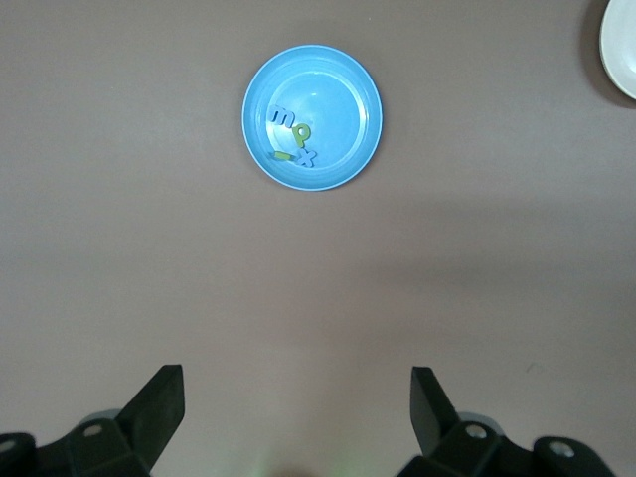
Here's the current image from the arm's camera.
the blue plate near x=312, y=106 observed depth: 56 centimeters.
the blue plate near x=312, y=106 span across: 20 centimeters.
